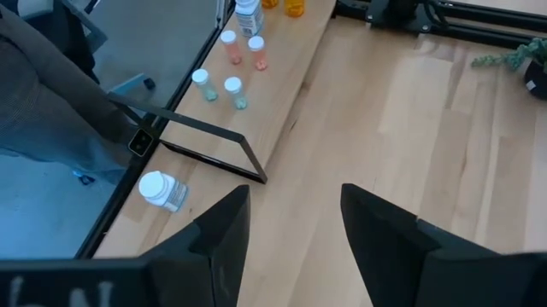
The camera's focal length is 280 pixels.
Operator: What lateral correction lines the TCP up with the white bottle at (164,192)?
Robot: The lateral offset of the white bottle at (164,192) from the gripper fingertips is 17.6 cm left.
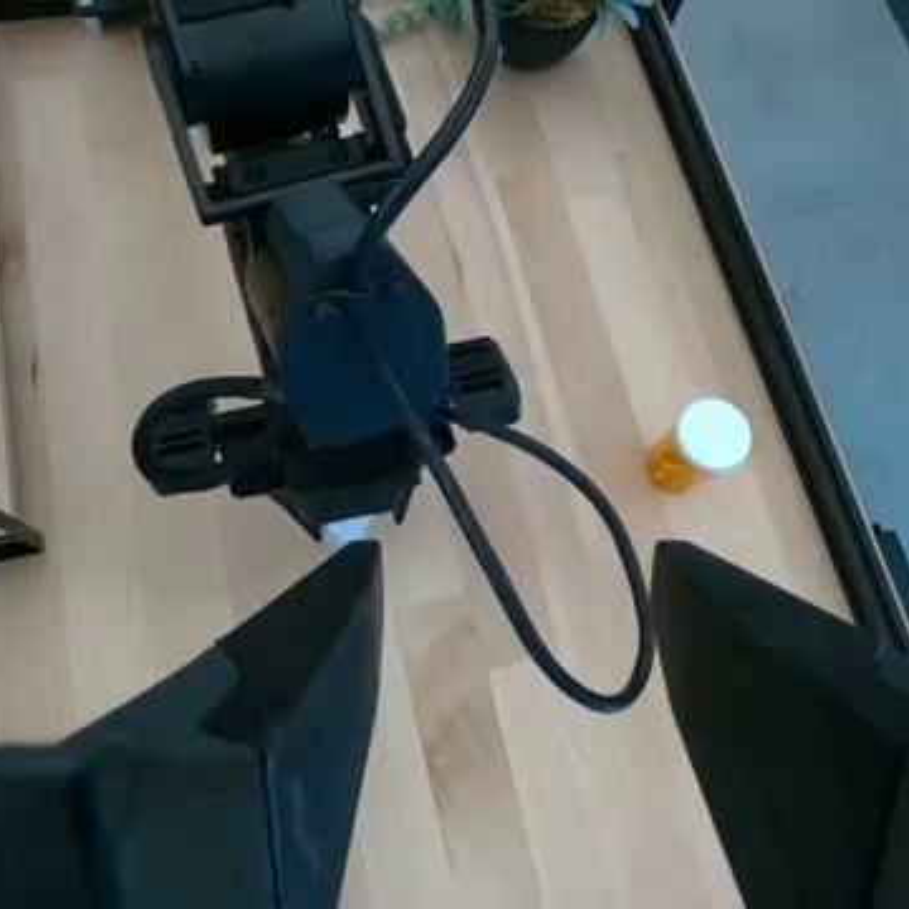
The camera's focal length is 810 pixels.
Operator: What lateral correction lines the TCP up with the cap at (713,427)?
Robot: The lateral offset of the cap at (713,427) from the gripper fingertips is 15.9 cm right.
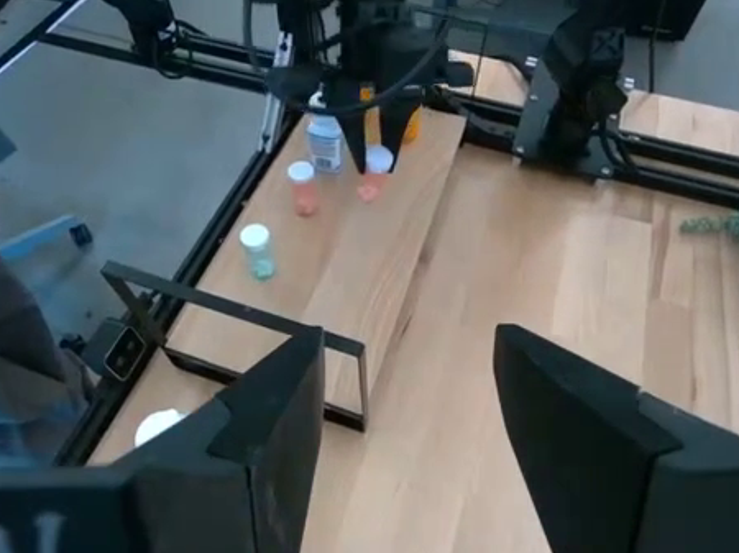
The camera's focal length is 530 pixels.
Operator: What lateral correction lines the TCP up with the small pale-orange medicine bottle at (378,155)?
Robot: The lateral offset of the small pale-orange medicine bottle at (378,155) from the gripper fingertips is 0.4 cm left.
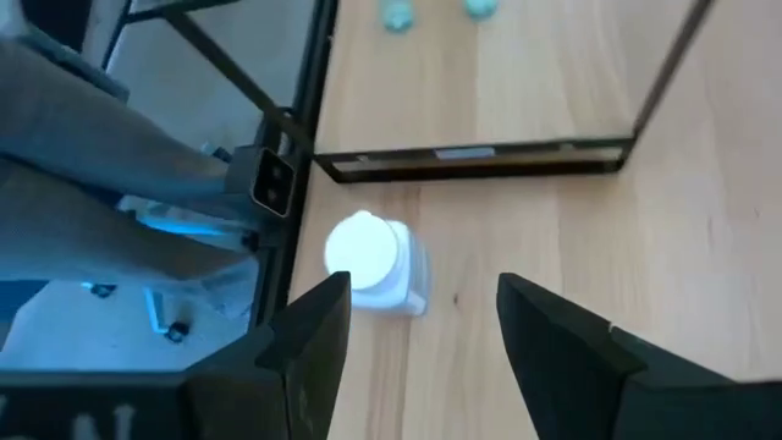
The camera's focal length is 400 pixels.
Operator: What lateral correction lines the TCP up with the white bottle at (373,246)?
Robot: The lateral offset of the white bottle at (373,246) from the gripper fingertips is 1.9 cm left.
